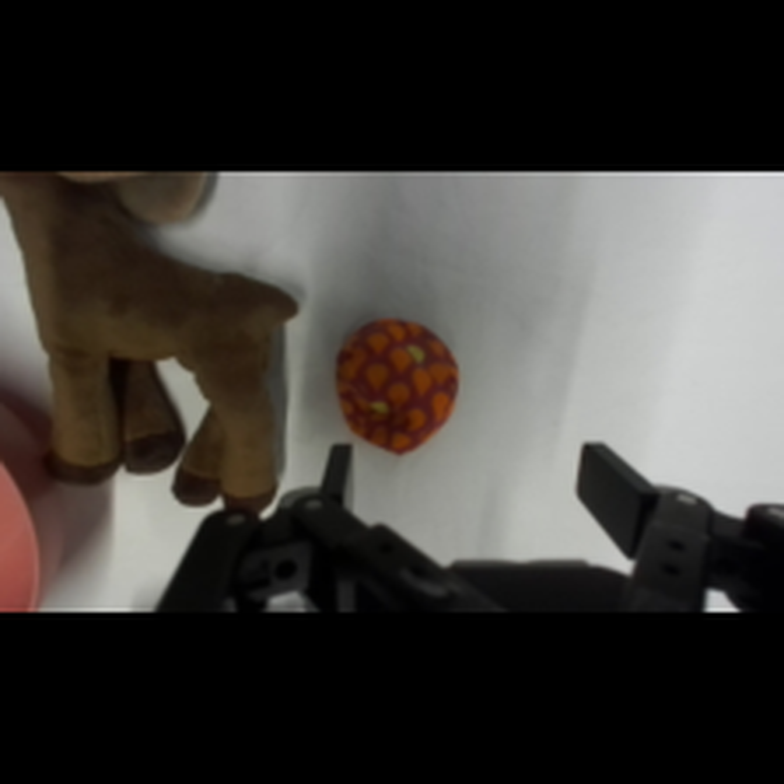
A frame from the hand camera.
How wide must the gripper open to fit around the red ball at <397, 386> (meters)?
0.058

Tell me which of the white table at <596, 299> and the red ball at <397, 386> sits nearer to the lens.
red ball

